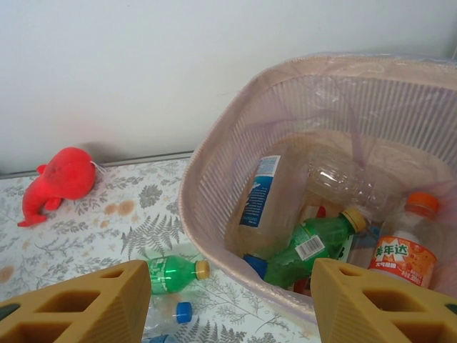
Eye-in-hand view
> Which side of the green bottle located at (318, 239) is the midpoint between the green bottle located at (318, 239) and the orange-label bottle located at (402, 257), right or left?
right
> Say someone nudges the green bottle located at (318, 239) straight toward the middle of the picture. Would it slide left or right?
left
